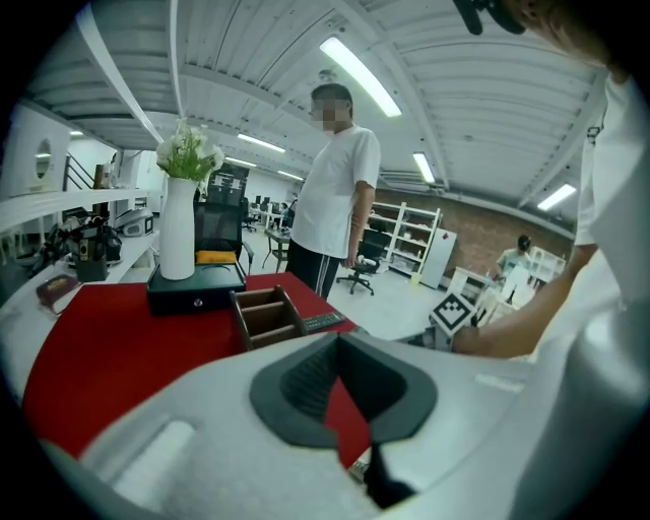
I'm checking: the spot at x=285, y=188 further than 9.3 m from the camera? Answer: Nope.
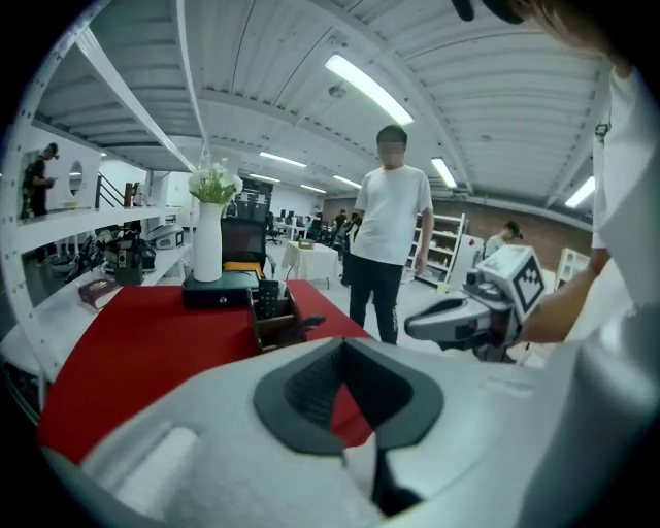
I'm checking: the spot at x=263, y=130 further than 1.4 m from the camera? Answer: Yep.
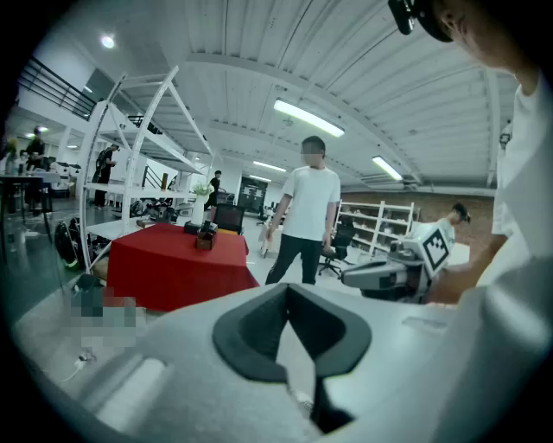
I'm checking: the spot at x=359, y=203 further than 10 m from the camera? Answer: Nope.
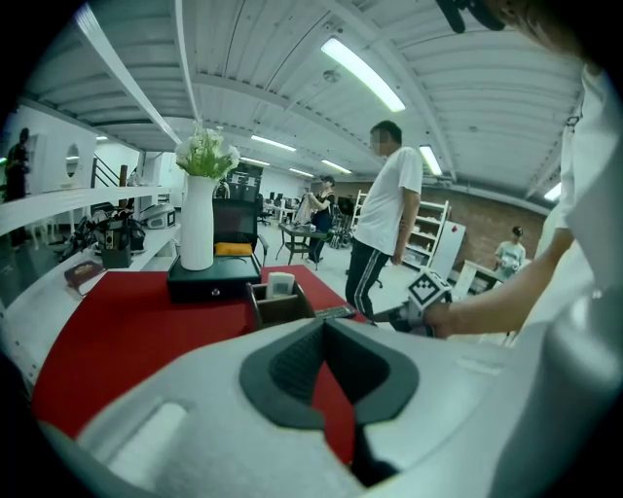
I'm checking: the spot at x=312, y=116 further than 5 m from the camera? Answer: Nope.
